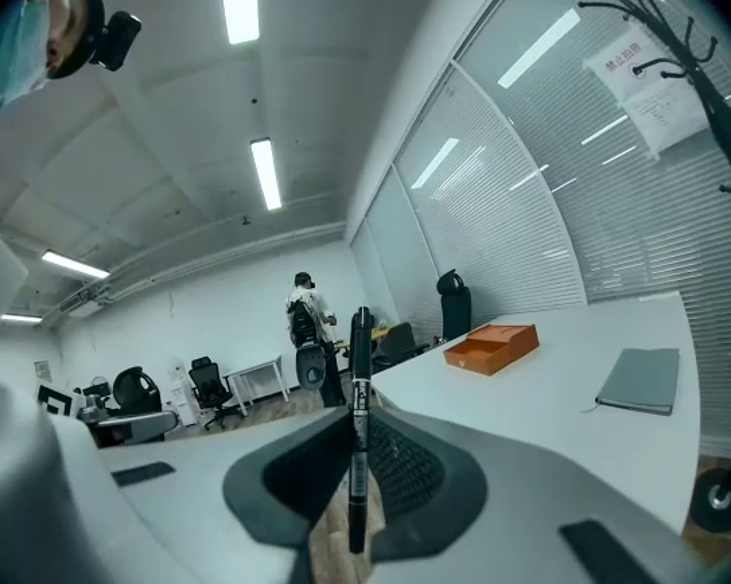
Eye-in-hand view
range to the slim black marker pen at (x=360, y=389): 0.4 ft
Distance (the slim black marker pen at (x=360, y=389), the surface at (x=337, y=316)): 12.1 ft
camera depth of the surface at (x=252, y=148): 5.3 ft
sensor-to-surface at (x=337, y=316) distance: 12.3 ft
